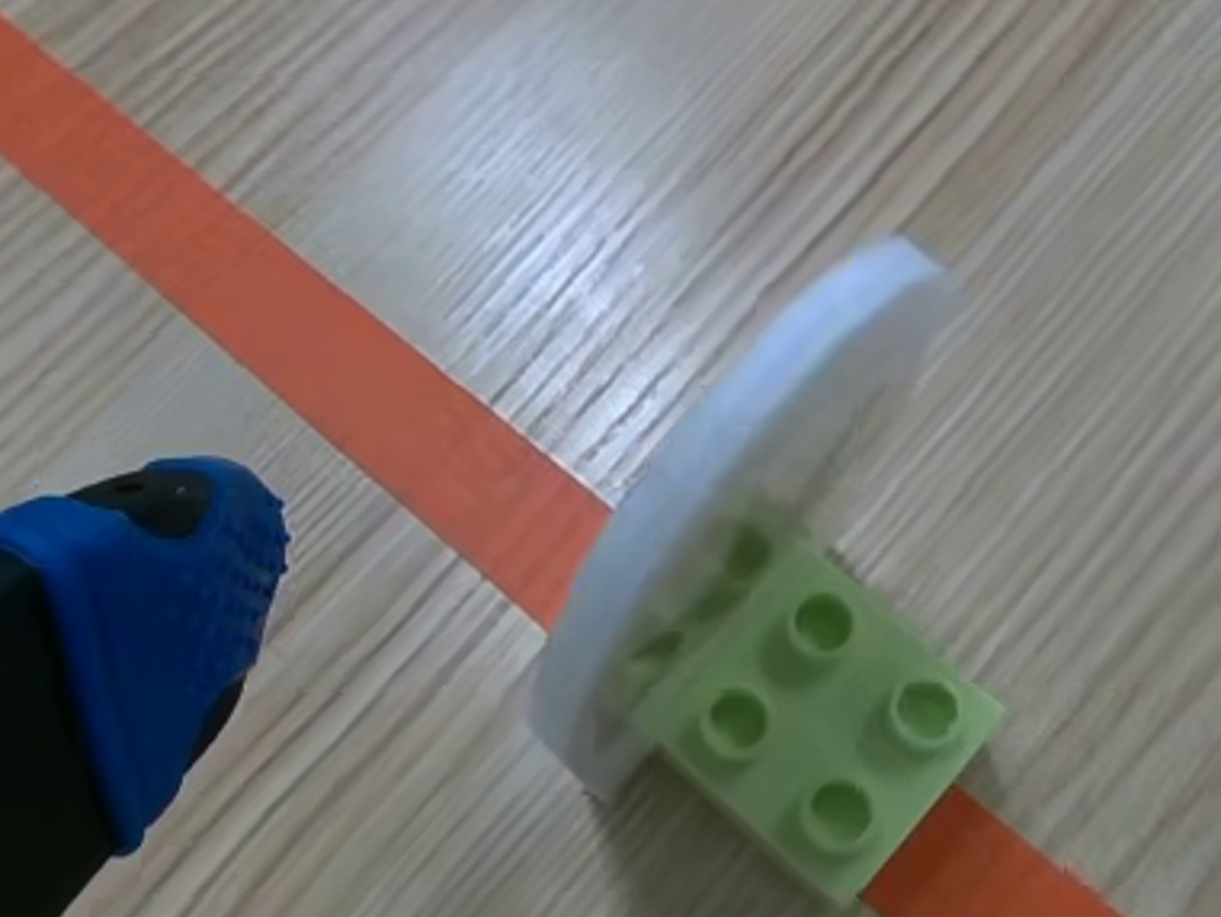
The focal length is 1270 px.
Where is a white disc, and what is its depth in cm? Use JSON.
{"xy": [777, 402], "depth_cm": 12.1}
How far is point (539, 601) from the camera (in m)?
0.19
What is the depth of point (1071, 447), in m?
0.19
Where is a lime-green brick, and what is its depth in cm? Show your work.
Location: (799, 706)
Opposite edges: (719, 806), (889, 606)
Span in pixels = sqrt((889 - 719)**2 + (806 - 606)**2) = 262 px
True span ~ 3.4 cm
Distance = focal length * true span / span in pixels = 1270 * 3.4 / 262 = 16.5 cm
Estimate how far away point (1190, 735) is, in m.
0.17
